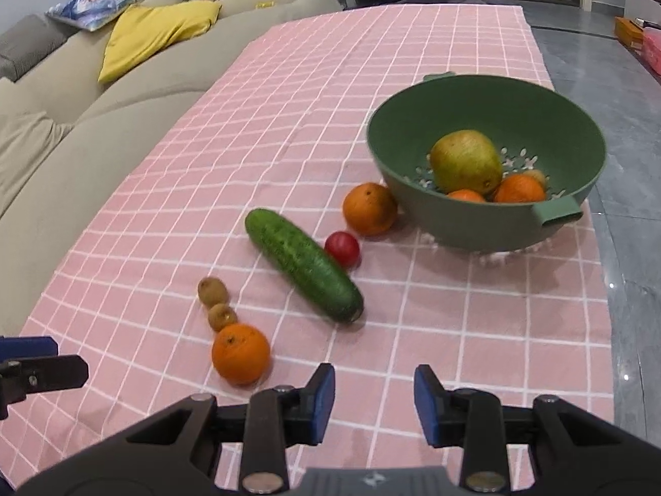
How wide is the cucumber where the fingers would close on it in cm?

roughly 3.6 cm

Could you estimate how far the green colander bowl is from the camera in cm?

Looks like 28.5 cm.

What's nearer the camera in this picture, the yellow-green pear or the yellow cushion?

I'd say the yellow-green pear.

